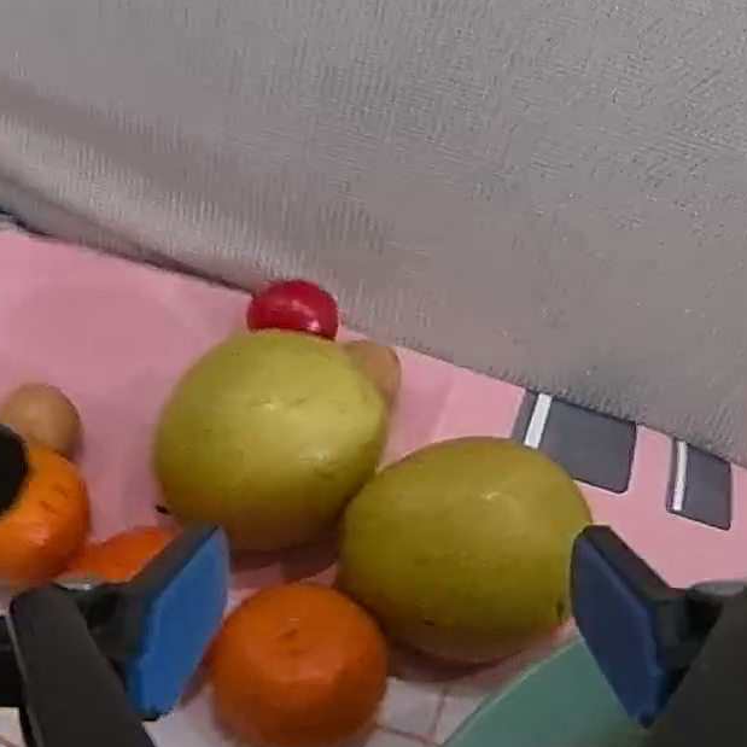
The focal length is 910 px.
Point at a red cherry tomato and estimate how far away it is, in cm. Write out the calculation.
Location: (310, 308)
Edge pixels: (250, 302), (336, 311)
Apparent size = sqrt((336 - 250)**2 + (311 - 302)**2) = 86 px
True size ~ 3.0 cm
Distance = focal length * true size / apparent size = 910 * 3.0 / 86 = 31.7 cm
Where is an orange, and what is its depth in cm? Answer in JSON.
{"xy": [36, 537], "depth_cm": 22.3}
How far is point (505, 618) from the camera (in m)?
0.216
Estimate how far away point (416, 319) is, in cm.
32.5
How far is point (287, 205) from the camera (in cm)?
31.9
